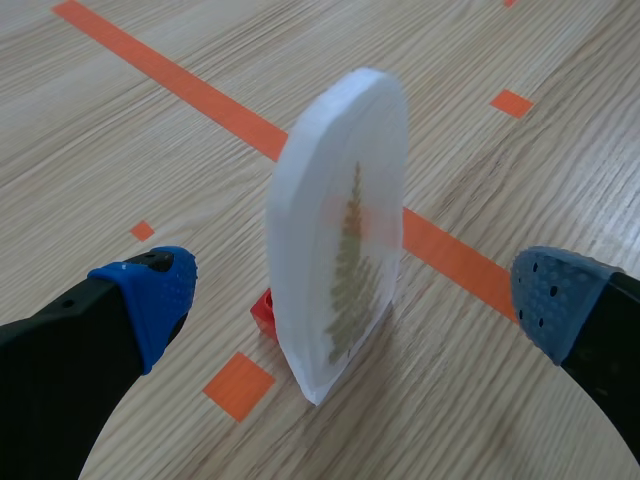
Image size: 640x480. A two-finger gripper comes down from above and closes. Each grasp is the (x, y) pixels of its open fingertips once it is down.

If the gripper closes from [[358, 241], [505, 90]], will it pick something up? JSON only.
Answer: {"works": false, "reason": "finger_hits_object"}

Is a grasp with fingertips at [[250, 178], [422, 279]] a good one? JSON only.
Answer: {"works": true}

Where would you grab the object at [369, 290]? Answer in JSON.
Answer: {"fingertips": [[225, 356], [433, 119]]}

